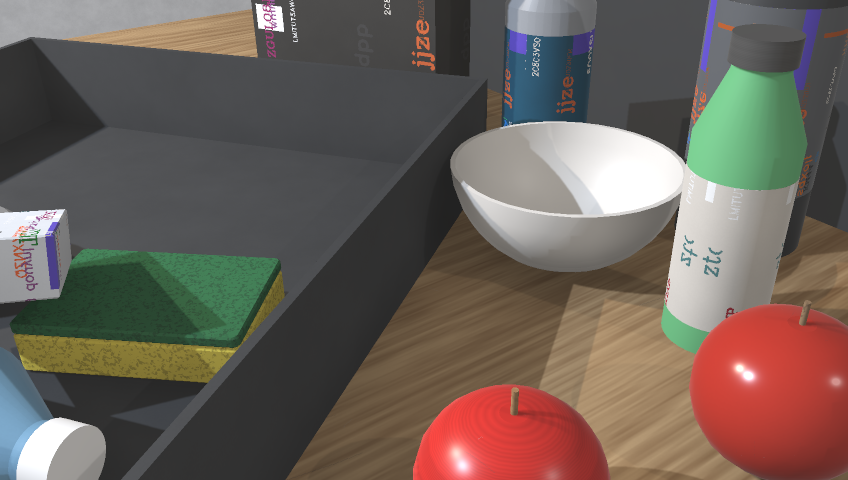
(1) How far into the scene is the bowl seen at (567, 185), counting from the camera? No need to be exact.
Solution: 533 mm
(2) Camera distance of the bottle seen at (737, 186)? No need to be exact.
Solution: 354 mm
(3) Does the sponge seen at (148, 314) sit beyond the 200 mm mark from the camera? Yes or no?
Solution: Yes
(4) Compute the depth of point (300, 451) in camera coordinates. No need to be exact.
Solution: 342 mm
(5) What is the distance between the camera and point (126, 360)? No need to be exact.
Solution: 379 mm
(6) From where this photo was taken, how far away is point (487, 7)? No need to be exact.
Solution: 1043 mm
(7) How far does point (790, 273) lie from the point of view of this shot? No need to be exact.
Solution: 467 mm
